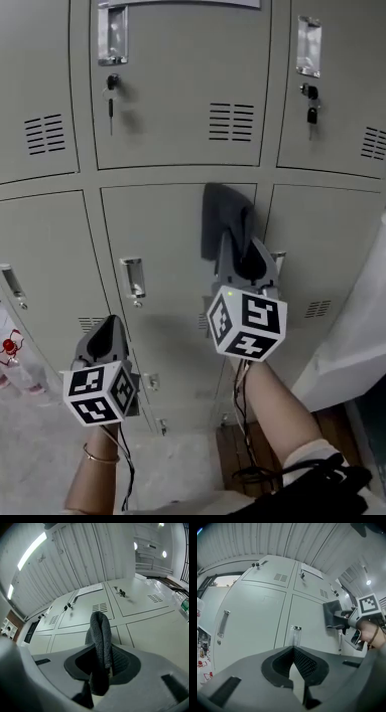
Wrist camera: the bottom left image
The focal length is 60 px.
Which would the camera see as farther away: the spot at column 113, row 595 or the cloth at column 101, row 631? spot at column 113, row 595
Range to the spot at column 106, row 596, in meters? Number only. 0.289
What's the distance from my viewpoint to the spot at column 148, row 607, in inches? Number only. 6.4
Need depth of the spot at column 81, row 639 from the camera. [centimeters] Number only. 17.9
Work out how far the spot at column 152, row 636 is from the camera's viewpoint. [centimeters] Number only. 10.5
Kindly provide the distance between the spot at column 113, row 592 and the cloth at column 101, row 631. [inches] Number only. 10.8
